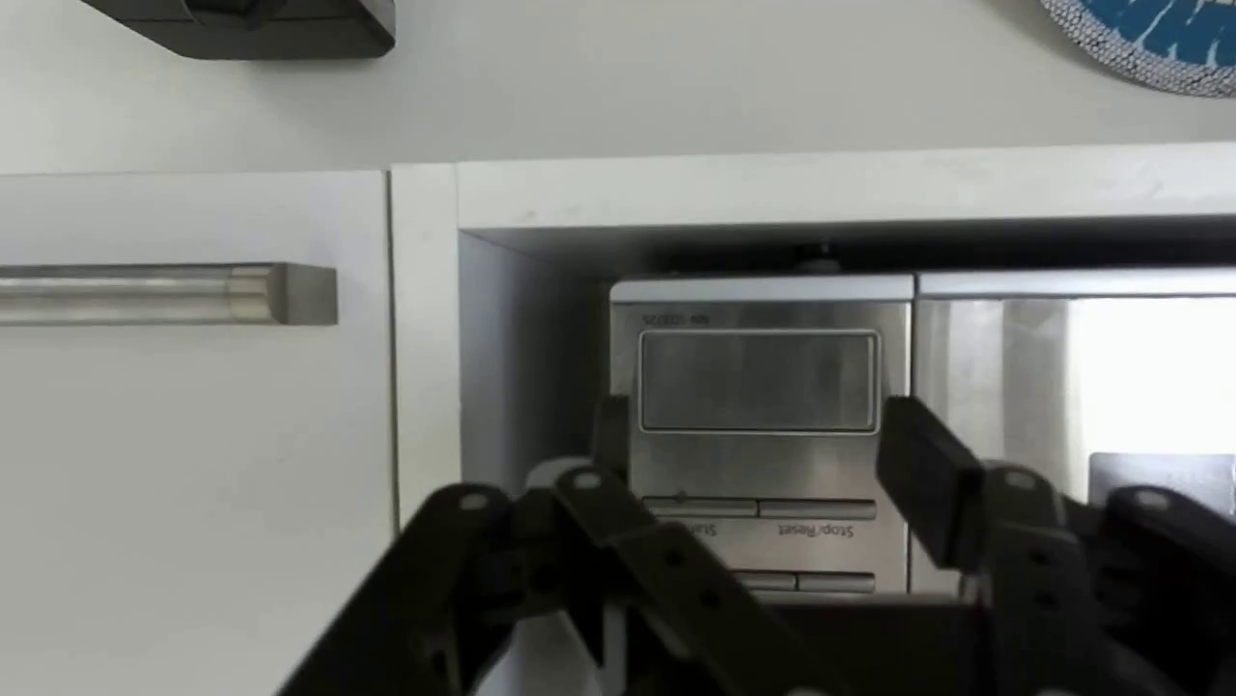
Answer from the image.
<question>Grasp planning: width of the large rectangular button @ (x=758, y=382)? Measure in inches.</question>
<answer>I'd put it at 1.1 in.</answer>
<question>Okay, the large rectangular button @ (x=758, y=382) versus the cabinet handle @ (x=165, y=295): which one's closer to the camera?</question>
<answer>The closer one is the cabinet handle.</answer>
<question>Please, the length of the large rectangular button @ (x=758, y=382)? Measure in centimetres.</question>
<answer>It's 6.9 cm long.</answer>
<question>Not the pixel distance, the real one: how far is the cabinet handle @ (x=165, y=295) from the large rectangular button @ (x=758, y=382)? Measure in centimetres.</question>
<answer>About 15.6 cm, straight-line.</answer>
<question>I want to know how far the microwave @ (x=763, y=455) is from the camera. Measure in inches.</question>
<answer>Its depth is about 8.1 in.</answer>
